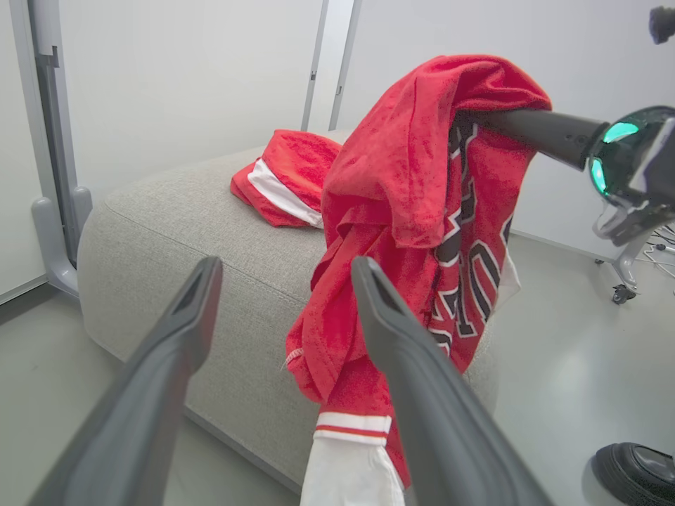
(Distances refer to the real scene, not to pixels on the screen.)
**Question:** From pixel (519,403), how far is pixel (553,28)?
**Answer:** approx. 1175 mm

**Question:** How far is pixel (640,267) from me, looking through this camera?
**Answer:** approx. 1586 mm

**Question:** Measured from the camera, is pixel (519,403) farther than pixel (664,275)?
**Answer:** no

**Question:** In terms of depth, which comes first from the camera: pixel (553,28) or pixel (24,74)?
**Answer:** pixel (24,74)

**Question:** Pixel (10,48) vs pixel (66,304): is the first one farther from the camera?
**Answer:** no

